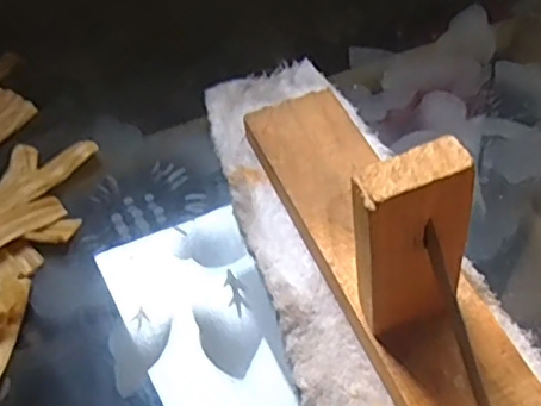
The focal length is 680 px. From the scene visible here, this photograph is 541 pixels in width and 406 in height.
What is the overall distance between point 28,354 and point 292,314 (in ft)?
0.458

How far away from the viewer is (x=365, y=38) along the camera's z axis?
0.502 metres

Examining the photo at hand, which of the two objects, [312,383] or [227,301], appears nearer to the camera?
[312,383]

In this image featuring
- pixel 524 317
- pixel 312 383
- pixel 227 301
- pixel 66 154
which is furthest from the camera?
pixel 524 317

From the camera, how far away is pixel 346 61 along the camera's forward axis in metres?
0.487

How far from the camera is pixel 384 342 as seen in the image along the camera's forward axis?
0.318 metres

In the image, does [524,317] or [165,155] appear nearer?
[165,155]

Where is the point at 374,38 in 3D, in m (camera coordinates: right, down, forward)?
(0.076, -0.119, 0.501)

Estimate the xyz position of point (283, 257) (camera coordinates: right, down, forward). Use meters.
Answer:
(0.007, 0.030, 0.373)

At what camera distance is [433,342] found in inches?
12.33

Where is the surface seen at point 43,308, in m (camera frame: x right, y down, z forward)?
(-0.122, 0.057, 0.368)

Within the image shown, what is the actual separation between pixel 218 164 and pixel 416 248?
7.33 inches

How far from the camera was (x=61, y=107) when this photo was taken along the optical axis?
1.562 ft

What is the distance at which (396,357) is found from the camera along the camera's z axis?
312mm

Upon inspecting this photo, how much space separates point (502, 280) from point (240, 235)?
0.439 metres

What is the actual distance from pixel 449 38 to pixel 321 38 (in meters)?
0.092

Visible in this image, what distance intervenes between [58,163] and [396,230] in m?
0.253

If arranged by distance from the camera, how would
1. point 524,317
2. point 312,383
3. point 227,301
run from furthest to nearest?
point 524,317, point 227,301, point 312,383

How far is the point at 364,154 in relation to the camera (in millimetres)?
395

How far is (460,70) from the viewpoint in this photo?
469 mm

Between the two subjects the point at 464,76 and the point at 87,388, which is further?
the point at 464,76

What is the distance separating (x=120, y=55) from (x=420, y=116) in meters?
0.229

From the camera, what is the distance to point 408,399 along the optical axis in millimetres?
297
